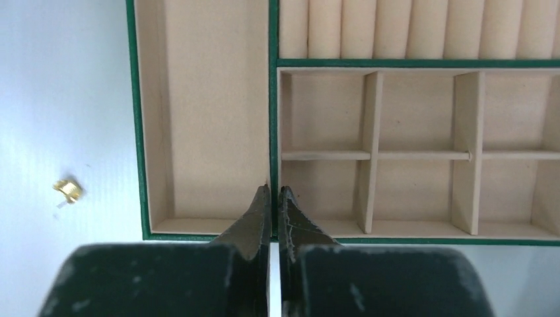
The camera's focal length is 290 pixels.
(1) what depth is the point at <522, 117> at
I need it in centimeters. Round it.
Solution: 15
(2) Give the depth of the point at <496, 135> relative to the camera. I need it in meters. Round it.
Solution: 0.15
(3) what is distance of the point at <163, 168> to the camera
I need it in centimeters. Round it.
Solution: 16
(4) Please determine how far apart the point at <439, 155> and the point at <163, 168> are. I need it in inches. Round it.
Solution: 6
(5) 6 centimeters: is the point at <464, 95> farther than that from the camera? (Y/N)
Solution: Y
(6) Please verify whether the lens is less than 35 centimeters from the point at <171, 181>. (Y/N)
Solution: Y
